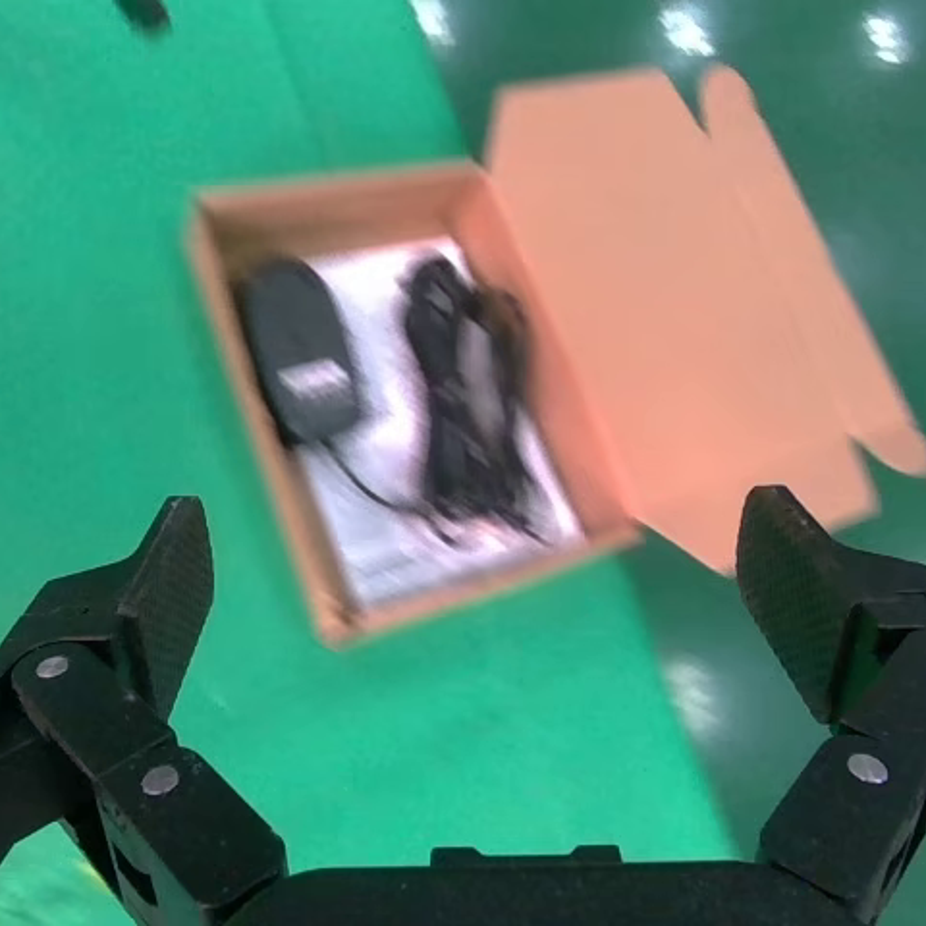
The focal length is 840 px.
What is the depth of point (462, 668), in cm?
46.0
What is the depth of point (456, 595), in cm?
45.3
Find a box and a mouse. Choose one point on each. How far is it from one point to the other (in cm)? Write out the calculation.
Box: pixel (712, 386), depth ≈ 52.0 cm
Mouse: pixel (292, 323), depth ≈ 46.8 cm
Offset in the image plane ≈ 25.4 cm
Depth offset = 52.0 - 46.8 = 5.2 cm
Total distance = √(offset in the image plane² + depth offset²) = √(25.4² + 5.2²) = 25.9 cm
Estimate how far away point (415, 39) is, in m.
0.604
